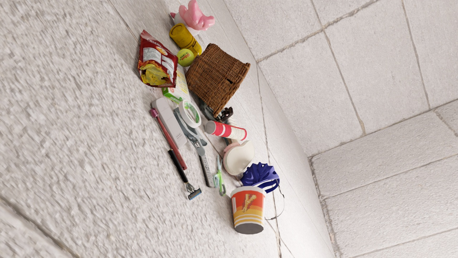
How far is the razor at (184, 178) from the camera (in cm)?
88.0
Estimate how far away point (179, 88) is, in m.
1.059
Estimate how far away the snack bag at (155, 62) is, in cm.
97.1
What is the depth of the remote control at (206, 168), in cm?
103.9
